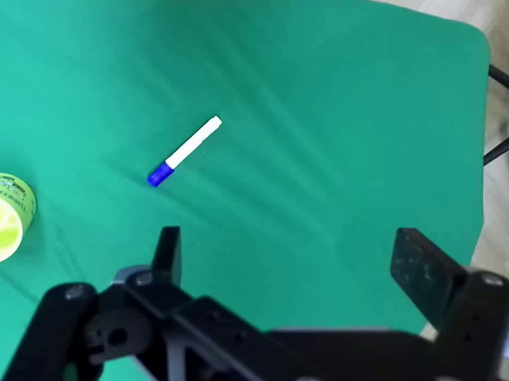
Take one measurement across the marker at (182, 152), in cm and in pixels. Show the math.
Real size ≈ 13.2 cm
Edge pixels: (150, 184), (218, 117)
Size in the image = sqrt((218 - 150)^2 + (184 - 117)^2) = 95 px
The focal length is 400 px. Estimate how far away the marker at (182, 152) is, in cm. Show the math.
Depth = focal length * real size / size in the image = 400 * 13.2 / 95 = 55.6 cm
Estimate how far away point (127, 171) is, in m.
0.548
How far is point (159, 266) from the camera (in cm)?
12.7
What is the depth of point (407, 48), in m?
0.600
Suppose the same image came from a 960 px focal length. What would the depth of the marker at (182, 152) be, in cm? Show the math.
Depth = focal length * real size / size in the image = 960 * 13.2 / 95 = 133.4 cm
